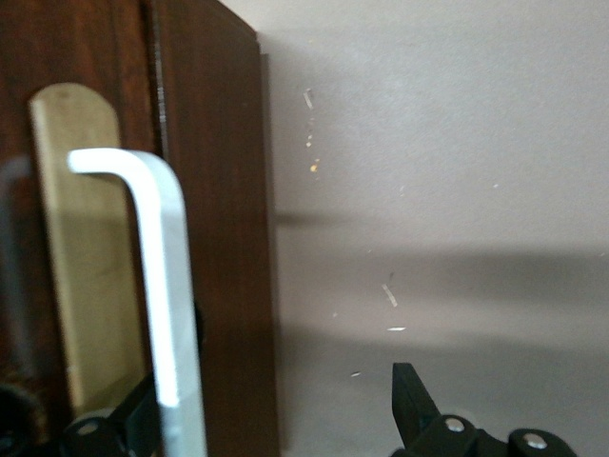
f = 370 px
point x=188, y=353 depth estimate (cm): 12.0
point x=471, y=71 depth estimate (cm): 21.3
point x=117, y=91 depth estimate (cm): 13.1
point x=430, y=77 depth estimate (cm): 22.0
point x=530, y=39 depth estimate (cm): 20.1
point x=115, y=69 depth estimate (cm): 13.0
